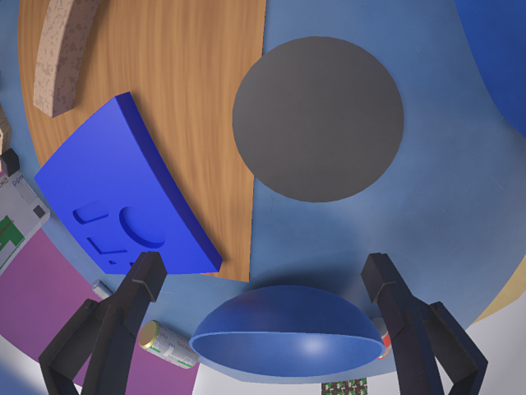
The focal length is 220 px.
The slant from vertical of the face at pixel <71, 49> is 0°.
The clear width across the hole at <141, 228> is 4.8 cm.
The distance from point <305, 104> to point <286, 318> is 13.4 cm.
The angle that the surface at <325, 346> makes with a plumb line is 34°.
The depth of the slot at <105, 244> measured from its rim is 0.4 cm.
